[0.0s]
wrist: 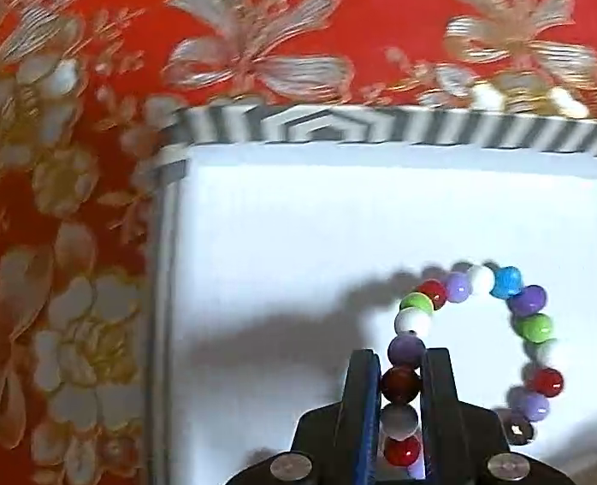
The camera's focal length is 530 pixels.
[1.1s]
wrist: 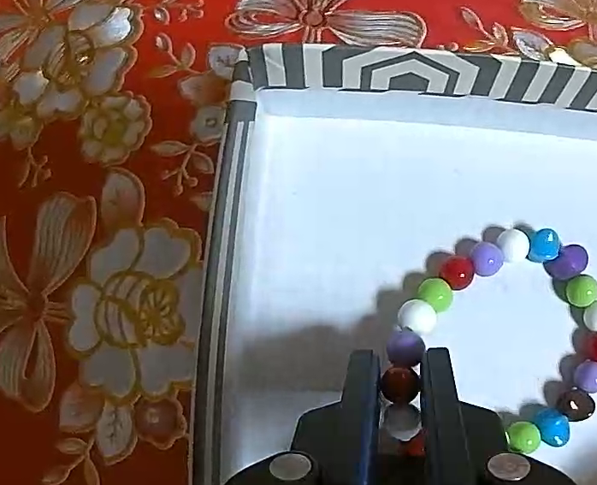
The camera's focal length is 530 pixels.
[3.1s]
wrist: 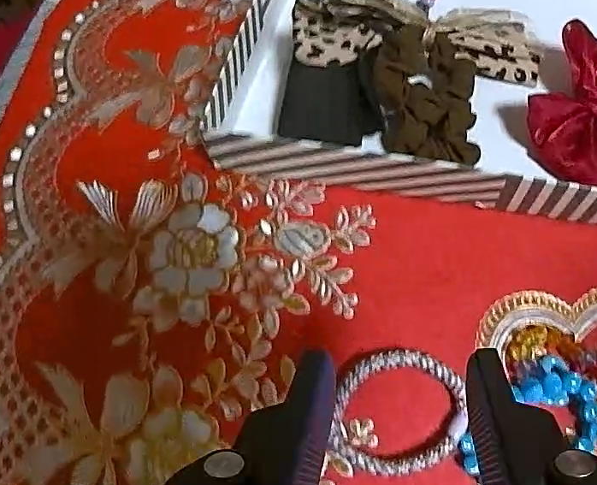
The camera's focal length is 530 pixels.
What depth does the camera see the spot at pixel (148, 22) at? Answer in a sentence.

The camera is 13.5 in from the spot at pixel (148, 22).

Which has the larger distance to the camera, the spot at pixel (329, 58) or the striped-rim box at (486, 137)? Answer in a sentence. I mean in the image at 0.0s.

The spot at pixel (329, 58) is the farther one.

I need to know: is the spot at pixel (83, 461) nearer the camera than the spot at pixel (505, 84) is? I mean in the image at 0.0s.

Yes.

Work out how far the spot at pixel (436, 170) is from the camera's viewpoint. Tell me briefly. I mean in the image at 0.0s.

Roughly 6.6 in.

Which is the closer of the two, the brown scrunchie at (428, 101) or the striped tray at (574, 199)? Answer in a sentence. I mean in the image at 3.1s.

The striped tray is closest.

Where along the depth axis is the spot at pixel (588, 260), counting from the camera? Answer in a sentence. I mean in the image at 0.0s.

It's about 6.3 in away.

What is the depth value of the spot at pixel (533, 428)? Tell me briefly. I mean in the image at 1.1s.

Depth: 4.9 in.

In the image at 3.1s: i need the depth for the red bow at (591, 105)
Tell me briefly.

9.8 in.

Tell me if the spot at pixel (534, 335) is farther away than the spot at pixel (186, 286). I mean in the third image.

No.

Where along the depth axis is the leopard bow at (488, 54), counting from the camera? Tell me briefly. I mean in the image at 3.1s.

About 10.9 in from the camera.

